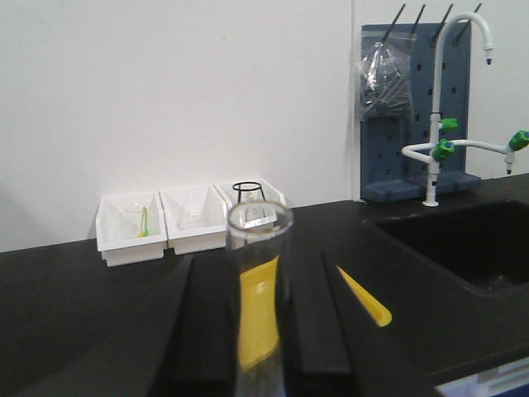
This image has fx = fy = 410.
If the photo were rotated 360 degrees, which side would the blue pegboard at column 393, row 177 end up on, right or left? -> right
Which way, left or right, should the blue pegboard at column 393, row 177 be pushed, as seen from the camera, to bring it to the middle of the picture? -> left
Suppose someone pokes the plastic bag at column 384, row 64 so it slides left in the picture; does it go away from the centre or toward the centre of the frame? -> toward the centre
